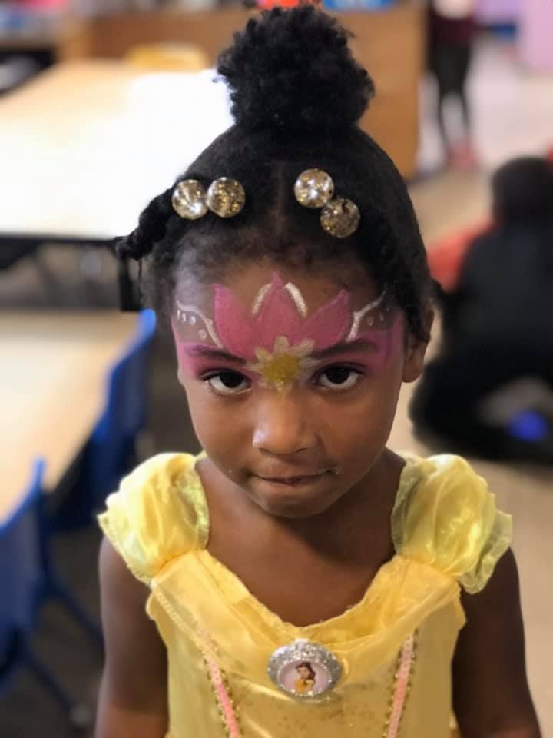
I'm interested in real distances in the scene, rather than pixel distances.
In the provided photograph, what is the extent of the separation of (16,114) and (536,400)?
1589 mm

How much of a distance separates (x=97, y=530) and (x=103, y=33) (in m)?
2.69

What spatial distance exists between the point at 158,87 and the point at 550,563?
1.22 meters

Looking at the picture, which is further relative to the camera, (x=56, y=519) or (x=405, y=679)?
(x=56, y=519)

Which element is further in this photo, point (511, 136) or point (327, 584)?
point (511, 136)

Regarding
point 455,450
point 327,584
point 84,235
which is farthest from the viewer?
point 84,235

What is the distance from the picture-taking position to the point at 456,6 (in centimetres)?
338

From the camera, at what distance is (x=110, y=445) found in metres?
1.54

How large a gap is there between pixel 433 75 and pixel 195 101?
7.92ft

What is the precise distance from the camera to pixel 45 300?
2.29 meters

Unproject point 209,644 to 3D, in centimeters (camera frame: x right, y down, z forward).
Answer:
(-5, 19, 62)

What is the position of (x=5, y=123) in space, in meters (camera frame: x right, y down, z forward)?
(-0.63, -0.57, 2.12)

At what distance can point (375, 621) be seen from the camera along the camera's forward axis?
2.00 ft

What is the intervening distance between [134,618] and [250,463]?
191mm

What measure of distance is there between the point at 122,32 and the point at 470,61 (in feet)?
4.73

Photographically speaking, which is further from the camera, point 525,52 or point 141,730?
point 525,52

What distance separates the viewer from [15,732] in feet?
5.03

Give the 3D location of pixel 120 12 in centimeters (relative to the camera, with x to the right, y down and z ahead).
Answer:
(-64, -147, 377)

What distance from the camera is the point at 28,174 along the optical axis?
1.74m

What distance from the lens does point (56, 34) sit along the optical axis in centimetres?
357

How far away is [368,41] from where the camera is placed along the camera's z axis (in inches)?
28.9

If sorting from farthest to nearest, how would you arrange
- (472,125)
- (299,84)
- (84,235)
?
1. (472,125)
2. (84,235)
3. (299,84)

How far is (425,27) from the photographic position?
335 cm
